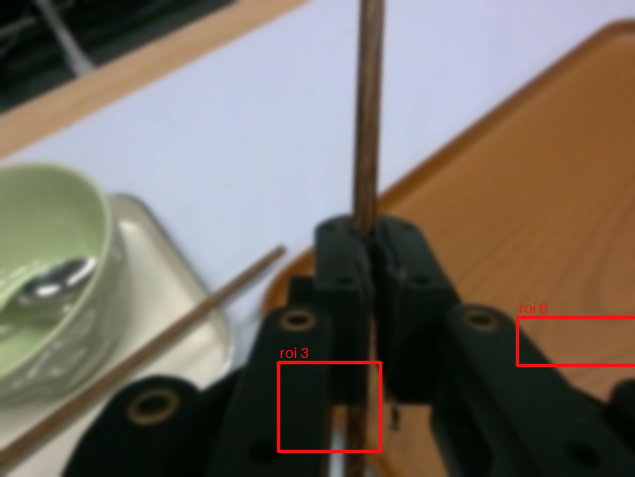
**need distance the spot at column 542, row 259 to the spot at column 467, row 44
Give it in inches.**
8.4 in

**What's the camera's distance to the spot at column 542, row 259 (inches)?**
8.9 in

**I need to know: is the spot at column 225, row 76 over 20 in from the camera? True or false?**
False

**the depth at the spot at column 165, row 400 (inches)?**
2.4 in

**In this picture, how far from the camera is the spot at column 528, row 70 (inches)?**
12.8 in

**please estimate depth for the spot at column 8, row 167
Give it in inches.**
8.4 in

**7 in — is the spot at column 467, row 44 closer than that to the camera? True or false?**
False

